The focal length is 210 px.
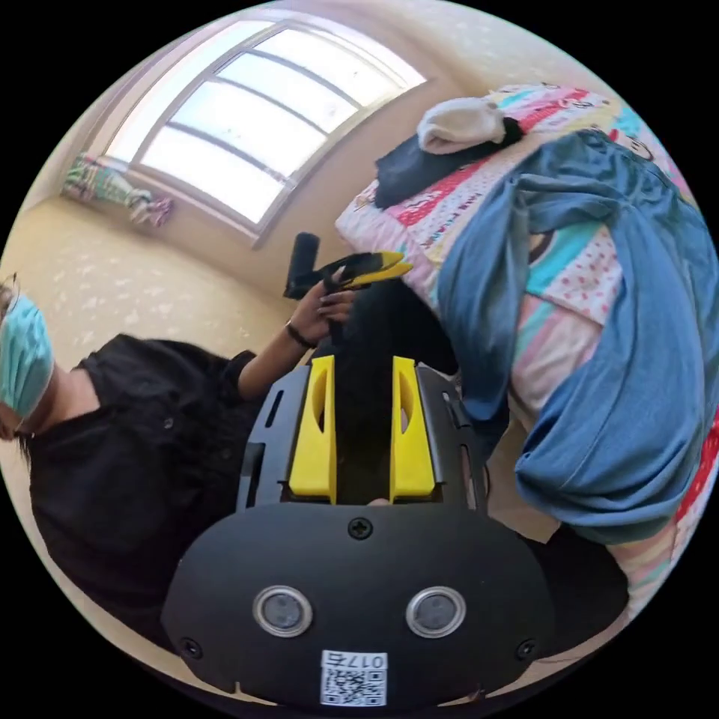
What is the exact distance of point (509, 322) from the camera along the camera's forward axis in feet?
0.702

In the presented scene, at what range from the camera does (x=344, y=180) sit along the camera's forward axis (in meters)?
1.120

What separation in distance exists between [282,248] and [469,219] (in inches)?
57.72

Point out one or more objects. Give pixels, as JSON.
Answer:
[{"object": "jeans", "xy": [637, 374]}, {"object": "quilt", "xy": [569, 292]}, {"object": "window", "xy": [247, 127]}, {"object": "person", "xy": [135, 427]}]

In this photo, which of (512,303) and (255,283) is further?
(255,283)

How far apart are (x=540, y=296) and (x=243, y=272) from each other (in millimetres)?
1781

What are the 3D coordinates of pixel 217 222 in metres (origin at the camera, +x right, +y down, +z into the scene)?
(-1.031, -1.059, 1.085)

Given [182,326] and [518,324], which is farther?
[182,326]

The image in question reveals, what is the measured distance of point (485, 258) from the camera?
0.238 metres

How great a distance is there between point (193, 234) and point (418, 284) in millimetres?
1714

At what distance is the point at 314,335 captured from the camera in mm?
348

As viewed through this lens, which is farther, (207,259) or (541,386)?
(207,259)

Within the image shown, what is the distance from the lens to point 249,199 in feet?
3.796

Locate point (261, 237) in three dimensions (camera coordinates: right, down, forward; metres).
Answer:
(-0.731, -0.965, 1.274)

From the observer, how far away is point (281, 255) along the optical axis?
1405 millimetres

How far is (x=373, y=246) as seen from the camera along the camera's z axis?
589mm

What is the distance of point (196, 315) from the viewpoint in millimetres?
887

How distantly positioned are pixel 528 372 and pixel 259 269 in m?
1.754
